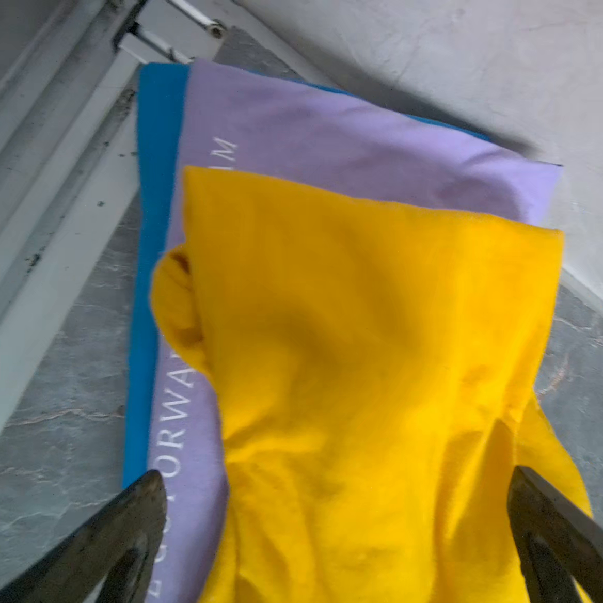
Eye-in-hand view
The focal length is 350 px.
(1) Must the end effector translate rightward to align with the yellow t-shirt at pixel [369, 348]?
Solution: Yes
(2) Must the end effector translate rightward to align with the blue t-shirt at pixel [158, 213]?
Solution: No
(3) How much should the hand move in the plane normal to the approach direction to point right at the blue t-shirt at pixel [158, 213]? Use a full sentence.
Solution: The gripper should go 7.4 cm to the left and 5.2 cm up.
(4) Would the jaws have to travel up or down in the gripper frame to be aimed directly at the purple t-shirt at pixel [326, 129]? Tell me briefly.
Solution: It's up.
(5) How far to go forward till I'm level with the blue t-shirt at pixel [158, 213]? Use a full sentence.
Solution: The approach-axis offset between the TCP and the blue t-shirt at pixel [158, 213] is 7.9 cm.
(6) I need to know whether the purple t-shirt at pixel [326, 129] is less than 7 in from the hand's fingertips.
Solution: Yes
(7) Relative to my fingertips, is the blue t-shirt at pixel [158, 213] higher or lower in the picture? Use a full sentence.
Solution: In the picture, the blue t-shirt at pixel [158, 213] appears higher than the fingertips.
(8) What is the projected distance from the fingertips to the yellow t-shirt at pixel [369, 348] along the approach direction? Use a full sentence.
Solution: The axial distance from the jaws to the yellow t-shirt at pixel [369, 348] is 4.1 cm.
